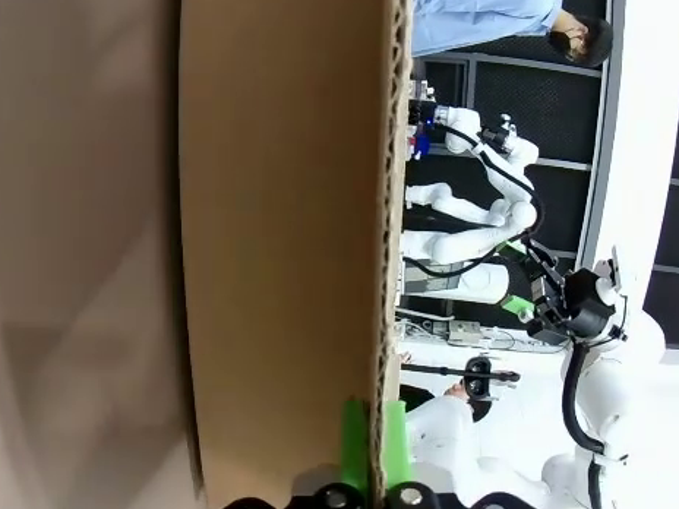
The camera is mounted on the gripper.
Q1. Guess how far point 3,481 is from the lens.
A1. 0.13 m

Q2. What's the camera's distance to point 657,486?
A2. 3.27 m

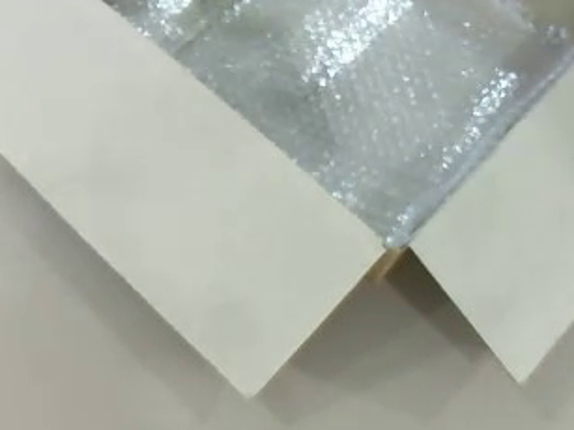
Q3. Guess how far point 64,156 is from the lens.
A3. 0.43 m

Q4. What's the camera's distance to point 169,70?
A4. 0.40 m

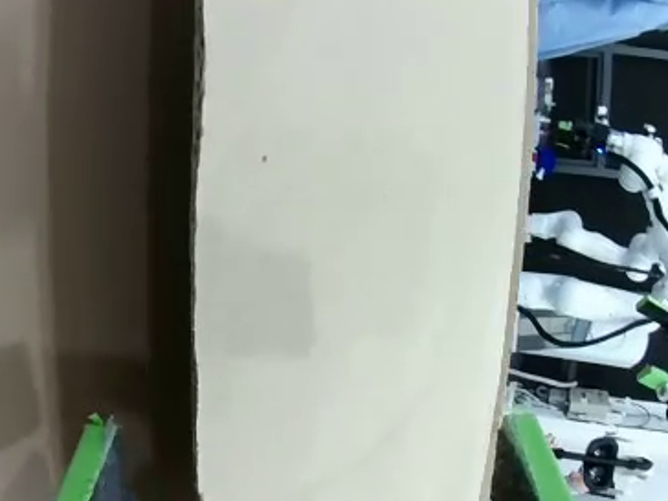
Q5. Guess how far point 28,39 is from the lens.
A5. 0.14 m

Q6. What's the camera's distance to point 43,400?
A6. 0.16 m

